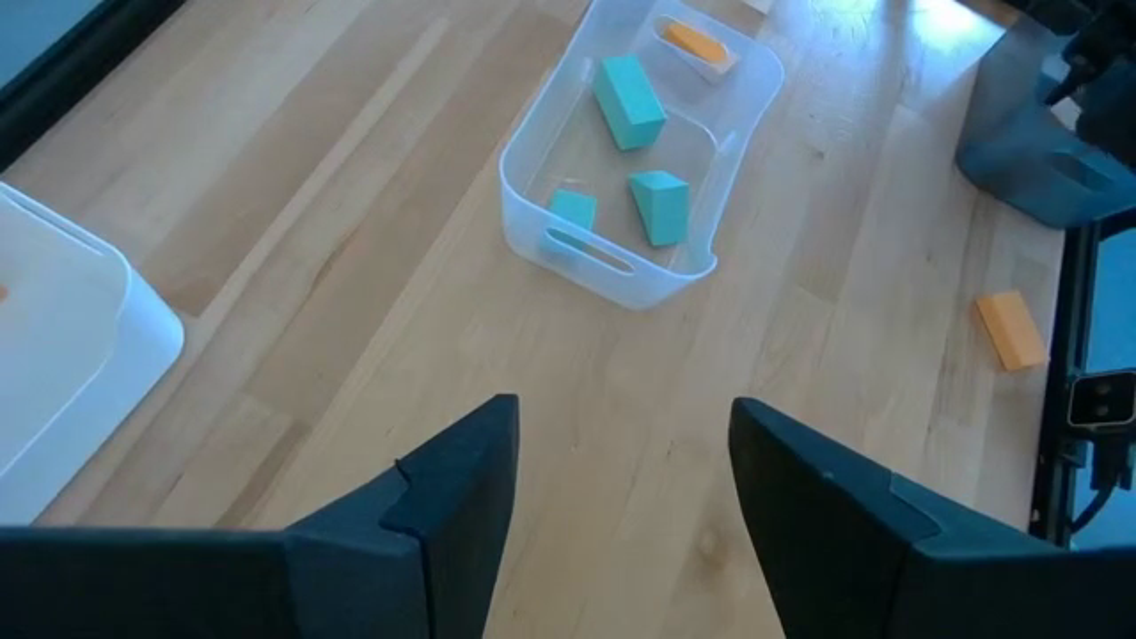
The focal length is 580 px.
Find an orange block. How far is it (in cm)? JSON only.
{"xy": [1003, 309], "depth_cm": 45.4}
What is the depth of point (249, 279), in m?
0.35
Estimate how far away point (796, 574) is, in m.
0.08
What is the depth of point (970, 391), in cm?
44.0
